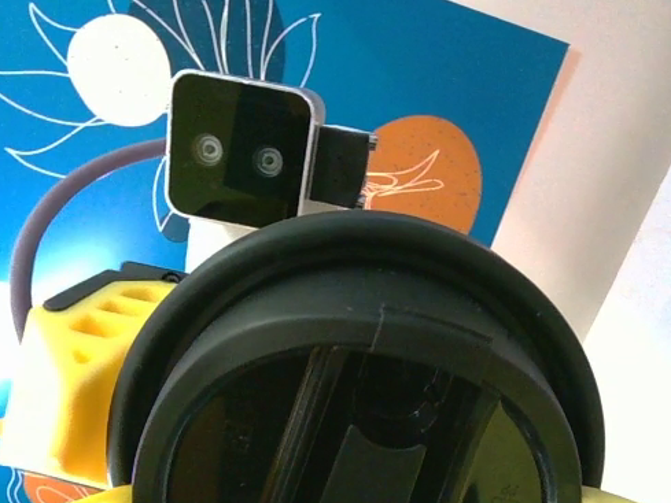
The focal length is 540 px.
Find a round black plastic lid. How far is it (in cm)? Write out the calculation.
Location: (368, 474)
Opposite edges: (137, 457), (577, 457)
Apparent span = 577 - 137 = 440 px
Real span ~ 6.6 cm
Distance from the camera = focal length * real span / apparent span = 540 * 6.6 / 440 = 8.1 cm
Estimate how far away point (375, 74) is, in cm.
54.6
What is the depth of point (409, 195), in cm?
59.7
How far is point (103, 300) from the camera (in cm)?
12.5
